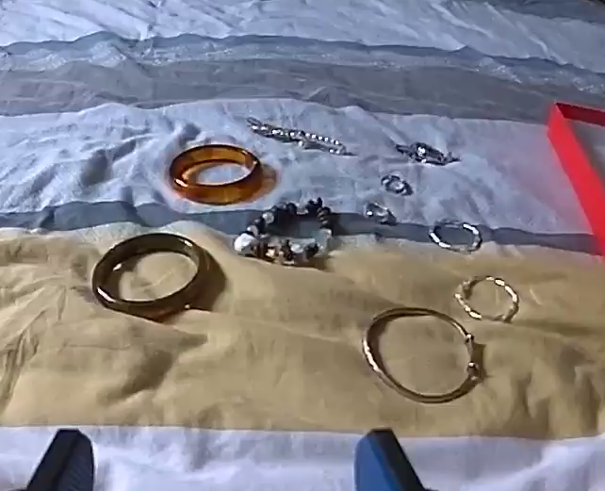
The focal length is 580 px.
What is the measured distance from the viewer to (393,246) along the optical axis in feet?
1.33

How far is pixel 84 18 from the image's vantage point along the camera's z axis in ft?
2.72

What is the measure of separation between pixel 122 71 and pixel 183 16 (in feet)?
0.82

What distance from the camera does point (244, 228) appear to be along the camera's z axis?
40.8 cm

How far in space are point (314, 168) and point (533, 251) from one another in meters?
0.19

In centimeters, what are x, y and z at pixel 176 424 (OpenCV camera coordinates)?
(-6.1, 8.9, 27.2)

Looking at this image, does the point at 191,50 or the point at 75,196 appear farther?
the point at 191,50

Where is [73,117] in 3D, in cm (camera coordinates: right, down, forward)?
(-22.6, -13.2, 53.9)

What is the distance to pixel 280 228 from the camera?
41.2cm

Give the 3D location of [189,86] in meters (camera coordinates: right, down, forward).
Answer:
(-0.118, -0.174, 0.603)

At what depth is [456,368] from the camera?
1.050 feet

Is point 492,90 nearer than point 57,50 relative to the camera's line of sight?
Yes

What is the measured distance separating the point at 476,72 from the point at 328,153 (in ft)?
1.06

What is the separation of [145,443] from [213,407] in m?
0.04

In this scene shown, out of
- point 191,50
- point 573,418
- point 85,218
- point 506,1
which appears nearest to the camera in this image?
point 573,418

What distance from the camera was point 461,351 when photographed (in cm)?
33.1

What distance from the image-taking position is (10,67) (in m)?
0.66

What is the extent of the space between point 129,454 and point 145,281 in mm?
128

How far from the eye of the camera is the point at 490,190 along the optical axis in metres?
0.48

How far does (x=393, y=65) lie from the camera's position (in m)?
0.70

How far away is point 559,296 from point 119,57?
577 millimetres

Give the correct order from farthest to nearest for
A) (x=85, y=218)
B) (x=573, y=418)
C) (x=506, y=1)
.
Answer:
(x=506, y=1) > (x=85, y=218) > (x=573, y=418)

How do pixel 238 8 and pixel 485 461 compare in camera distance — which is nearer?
pixel 485 461
